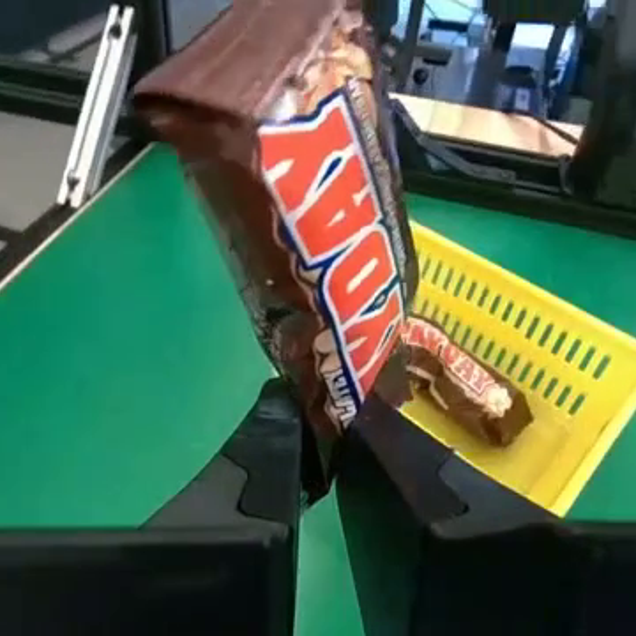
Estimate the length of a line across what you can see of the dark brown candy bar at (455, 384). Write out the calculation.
Real size ≈ 2.8 cm
Edge pixels: (438, 406), (477, 360)
Size in pixels = √((477 - 438)² + (406 - 360)²) = 60 px
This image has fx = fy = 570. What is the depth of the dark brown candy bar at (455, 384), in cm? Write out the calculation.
Depth = focal length · real size / size in pixels = 570 · 2.8 / 60 = 26.6 cm
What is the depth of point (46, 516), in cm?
24.6
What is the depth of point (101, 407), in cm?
29.0
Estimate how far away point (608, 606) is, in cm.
3.4
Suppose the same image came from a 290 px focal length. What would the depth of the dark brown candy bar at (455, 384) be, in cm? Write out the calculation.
Depth = focal length · real size / size in pixels = 290 · 2.8 / 60 = 13.5 cm
